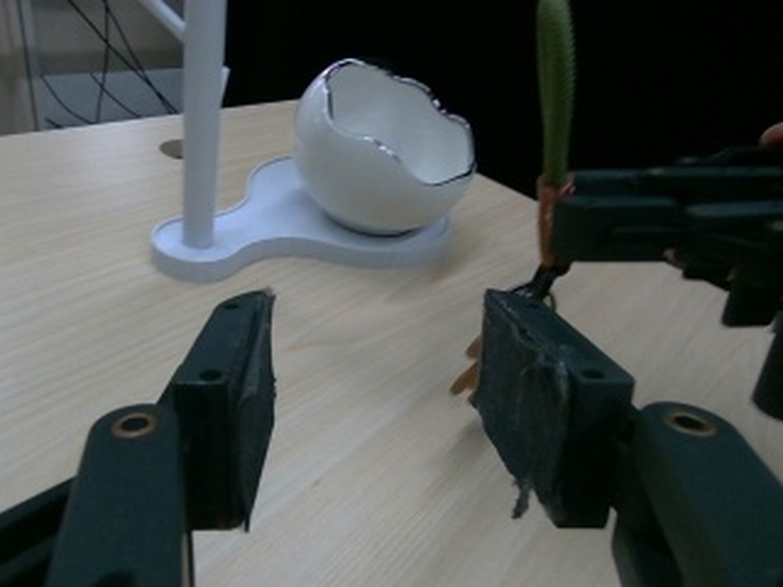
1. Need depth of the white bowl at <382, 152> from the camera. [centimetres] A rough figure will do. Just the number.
33
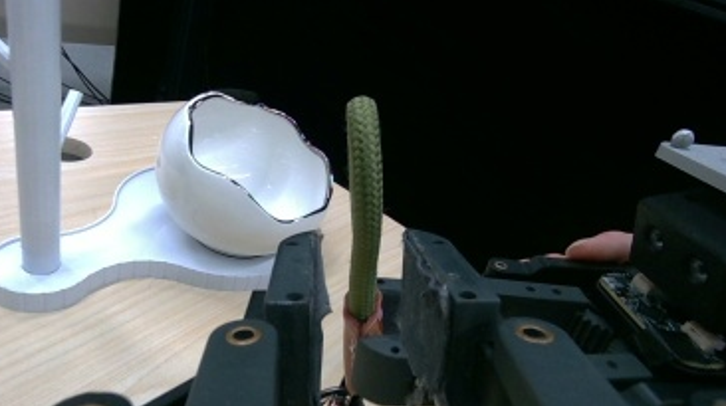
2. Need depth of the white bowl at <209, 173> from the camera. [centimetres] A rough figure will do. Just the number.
28
